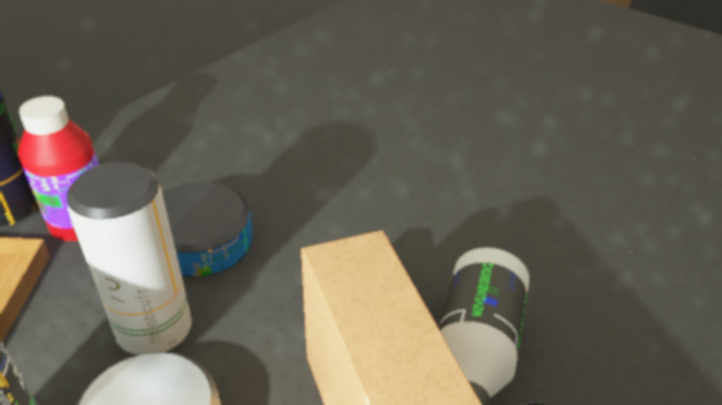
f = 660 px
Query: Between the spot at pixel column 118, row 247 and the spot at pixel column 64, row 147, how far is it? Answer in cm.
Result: 15.5
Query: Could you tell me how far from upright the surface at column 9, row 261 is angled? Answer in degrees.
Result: 88
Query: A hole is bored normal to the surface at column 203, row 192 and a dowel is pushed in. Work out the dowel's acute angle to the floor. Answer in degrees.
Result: 90
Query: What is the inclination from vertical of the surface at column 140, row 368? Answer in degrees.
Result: 90
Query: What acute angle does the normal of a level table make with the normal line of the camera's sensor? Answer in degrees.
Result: 51
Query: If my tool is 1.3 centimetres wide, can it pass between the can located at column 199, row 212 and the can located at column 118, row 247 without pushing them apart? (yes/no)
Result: yes
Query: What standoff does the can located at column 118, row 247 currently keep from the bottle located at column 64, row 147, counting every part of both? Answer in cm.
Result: 9.7
